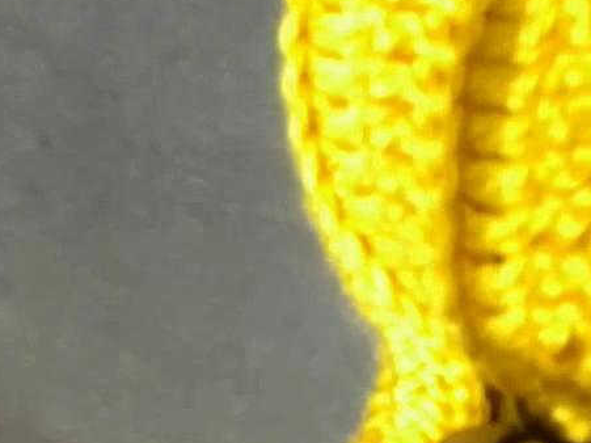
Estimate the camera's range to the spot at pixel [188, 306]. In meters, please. 0.296 m
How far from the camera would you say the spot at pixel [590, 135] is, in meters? 0.127 m
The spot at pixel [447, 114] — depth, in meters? 0.129 m
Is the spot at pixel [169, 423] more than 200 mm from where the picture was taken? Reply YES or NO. YES
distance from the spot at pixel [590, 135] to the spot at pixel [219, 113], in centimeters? 16.7 cm
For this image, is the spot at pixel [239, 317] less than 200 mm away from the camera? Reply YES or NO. NO
